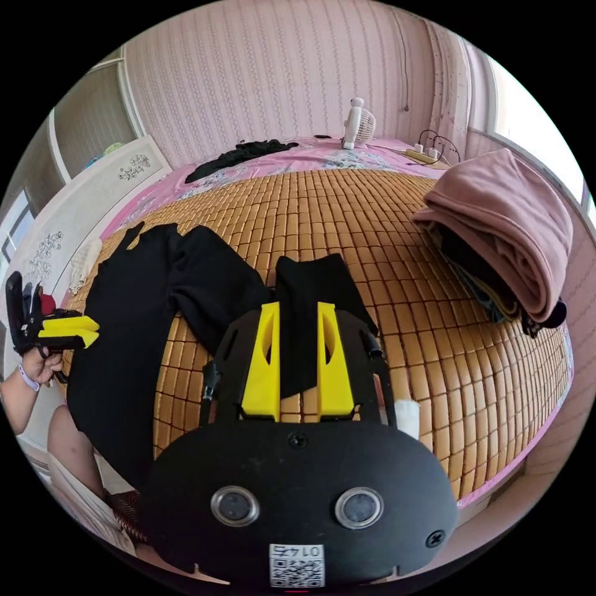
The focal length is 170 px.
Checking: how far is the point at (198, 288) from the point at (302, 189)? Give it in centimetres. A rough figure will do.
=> about 42 centimetres
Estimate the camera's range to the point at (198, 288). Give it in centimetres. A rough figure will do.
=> about 30 centimetres
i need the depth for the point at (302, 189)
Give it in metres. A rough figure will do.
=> about 0.47 metres
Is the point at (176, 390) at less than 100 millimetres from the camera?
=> no
